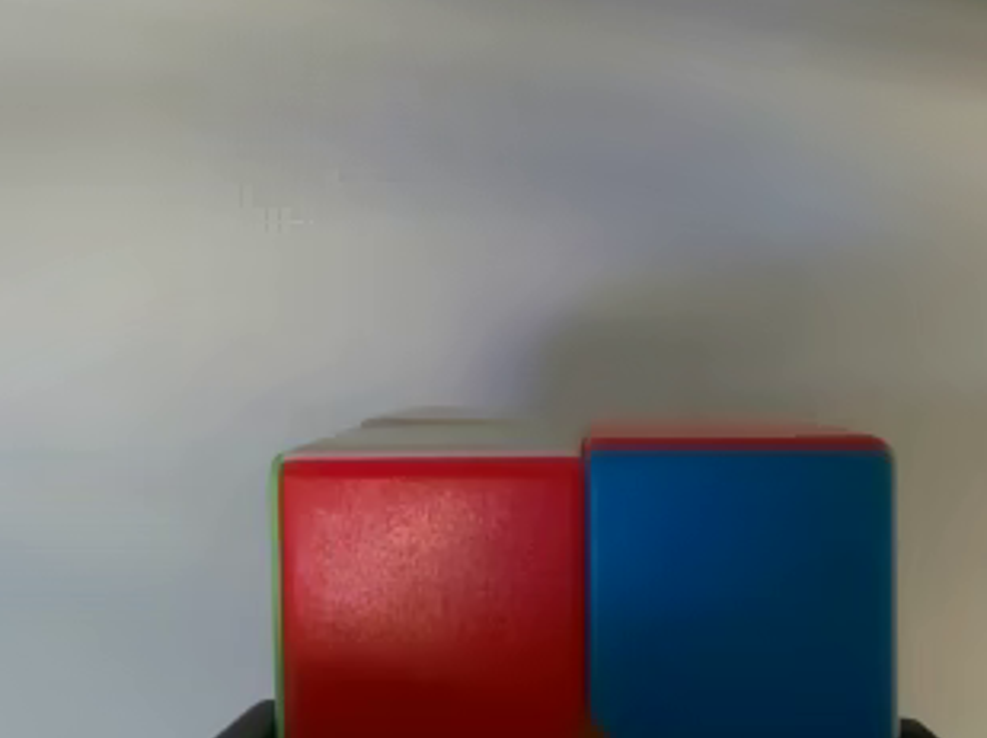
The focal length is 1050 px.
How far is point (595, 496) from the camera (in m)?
0.083
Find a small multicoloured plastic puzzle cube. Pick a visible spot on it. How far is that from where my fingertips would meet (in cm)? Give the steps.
Where the fingertips would meet: at (596, 720), depth ≈ 9.8 cm
Small multicoloured plastic puzzle cube: at (586, 608), depth ≈ 8.3 cm
Forward = object depth - fingertip depth = 8.3 - 9.8 = -1.5 cm
Right of the fingertips ≈ -0.1 cm
Down from the fingertips ≈ -1.3 cm
Distance = √(forward² + right² + down²) = √((-1.5)² + (-0.1)² + (-1.3)²) = 2.0 cm
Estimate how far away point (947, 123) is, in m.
0.228
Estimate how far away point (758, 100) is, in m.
0.224
